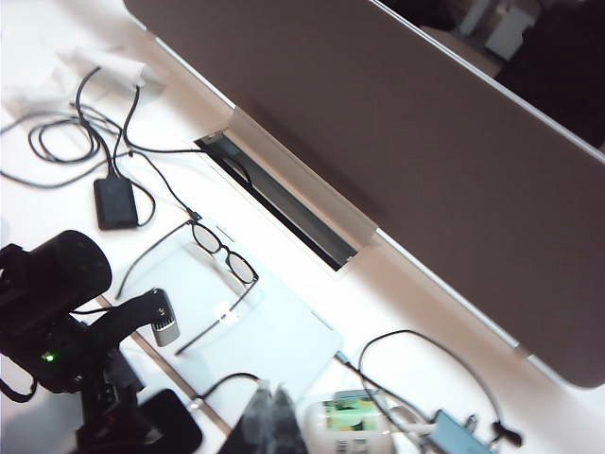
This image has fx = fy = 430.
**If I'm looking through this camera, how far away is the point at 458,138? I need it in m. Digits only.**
0.628

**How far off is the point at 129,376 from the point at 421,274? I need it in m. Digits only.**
0.527

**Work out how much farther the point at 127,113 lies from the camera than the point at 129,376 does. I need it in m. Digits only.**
0.350

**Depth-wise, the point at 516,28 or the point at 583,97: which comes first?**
point at 583,97

